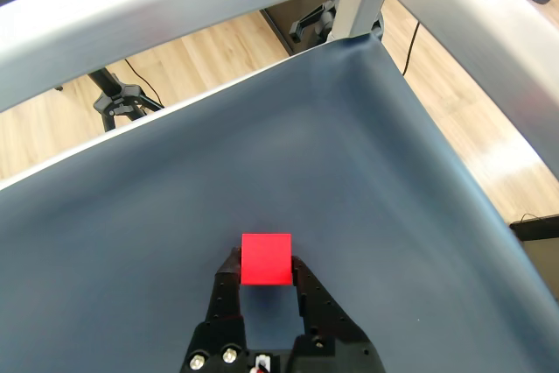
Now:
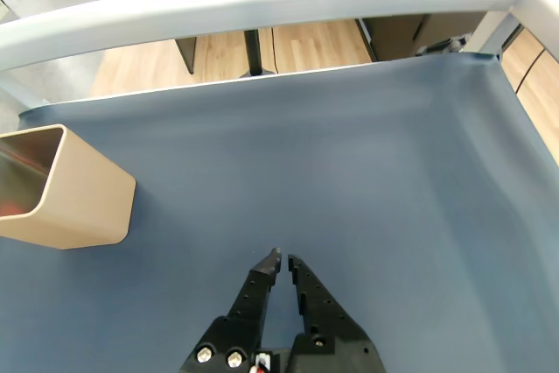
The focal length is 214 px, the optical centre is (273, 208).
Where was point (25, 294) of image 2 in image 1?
out of view
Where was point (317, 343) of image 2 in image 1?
on the gripper
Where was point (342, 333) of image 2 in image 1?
on the gripper
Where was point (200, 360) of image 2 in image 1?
on the gripper
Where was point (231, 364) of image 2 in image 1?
on the gripper
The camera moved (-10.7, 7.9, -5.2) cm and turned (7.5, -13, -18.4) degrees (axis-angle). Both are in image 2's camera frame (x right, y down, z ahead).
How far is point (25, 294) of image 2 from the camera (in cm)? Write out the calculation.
Same point in image 1: out of view, so can't triangulate
Depth by eye ≈ 19.2 cm
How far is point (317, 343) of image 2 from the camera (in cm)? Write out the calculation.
Same point in image 1: it moves with the camera, so can't triangulate
Depth by eye ≈ 8.1 cm
